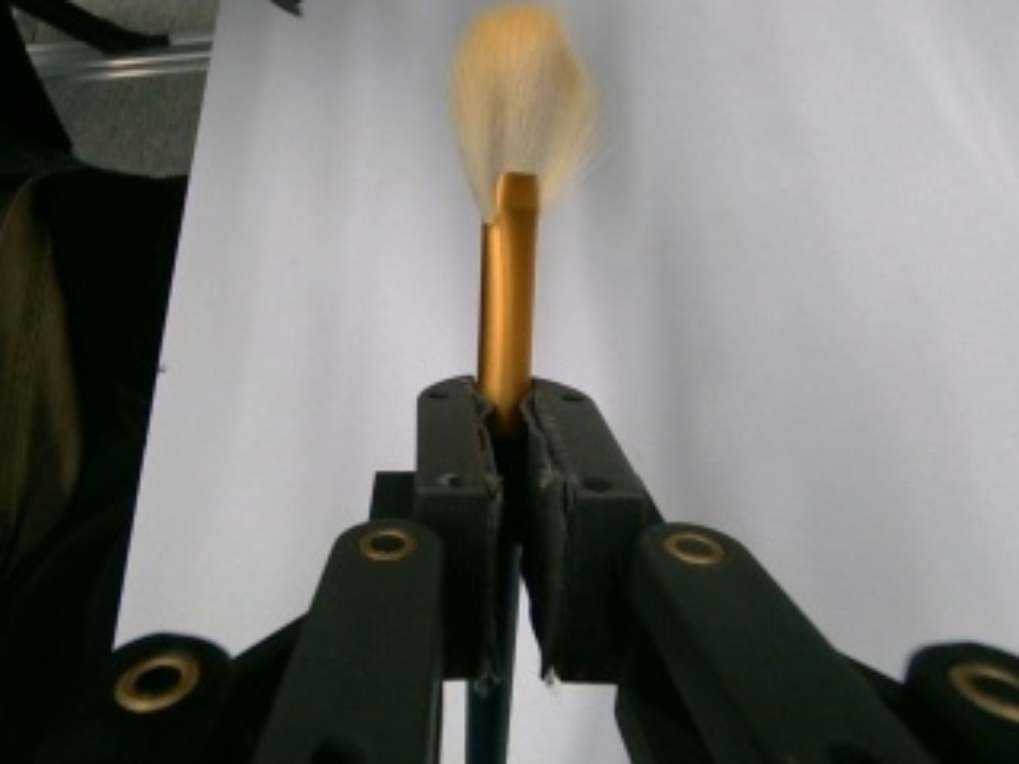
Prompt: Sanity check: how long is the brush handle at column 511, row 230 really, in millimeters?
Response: 37 millimeters.

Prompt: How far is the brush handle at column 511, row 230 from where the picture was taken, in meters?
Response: 0.095 meters.

